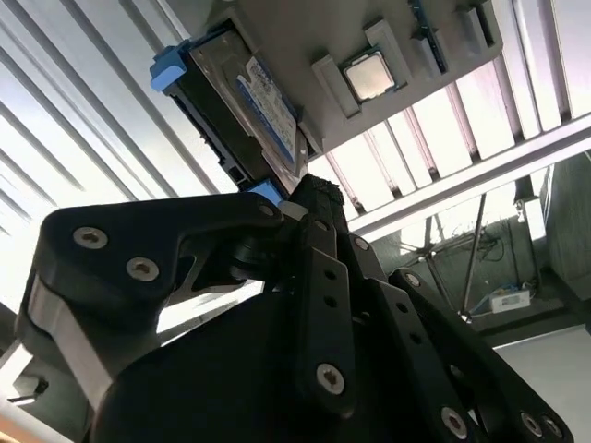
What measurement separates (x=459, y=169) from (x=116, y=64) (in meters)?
0.325

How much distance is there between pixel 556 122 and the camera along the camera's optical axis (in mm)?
325

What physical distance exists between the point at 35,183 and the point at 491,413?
0.435 metres

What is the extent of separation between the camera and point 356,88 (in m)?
0.300

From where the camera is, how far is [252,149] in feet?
0.600

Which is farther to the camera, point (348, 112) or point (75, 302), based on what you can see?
point (348, 112)

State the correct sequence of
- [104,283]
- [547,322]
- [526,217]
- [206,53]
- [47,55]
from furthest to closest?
1. [547,322]
2. [526,217]
3. [47,55]
4. [206,53]
5. [104,283]

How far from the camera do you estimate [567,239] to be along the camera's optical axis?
1.376m

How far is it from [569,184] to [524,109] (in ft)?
3.943

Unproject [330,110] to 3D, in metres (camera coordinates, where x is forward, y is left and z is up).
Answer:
(0.315, -0.031, 0.094)

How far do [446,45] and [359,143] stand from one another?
105mm

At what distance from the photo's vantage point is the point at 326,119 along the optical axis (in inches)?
12.60

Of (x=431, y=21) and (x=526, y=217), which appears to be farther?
(x=526, y=217)

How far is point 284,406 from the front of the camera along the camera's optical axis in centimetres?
6.3

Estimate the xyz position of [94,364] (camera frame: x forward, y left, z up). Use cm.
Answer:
(6.4, 3.5, -2.5)

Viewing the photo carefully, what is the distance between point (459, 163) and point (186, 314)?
0.362 m

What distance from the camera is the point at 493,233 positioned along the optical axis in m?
1.378

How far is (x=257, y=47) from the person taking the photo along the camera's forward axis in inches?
10.44

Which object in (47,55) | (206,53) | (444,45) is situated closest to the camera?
(206,53)

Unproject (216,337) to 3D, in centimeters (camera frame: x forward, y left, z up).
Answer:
(7.0, 1.5, -2.3)

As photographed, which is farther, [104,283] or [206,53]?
[206,53]

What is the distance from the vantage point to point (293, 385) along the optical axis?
63 millimetres

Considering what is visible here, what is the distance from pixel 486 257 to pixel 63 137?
1.488 meters
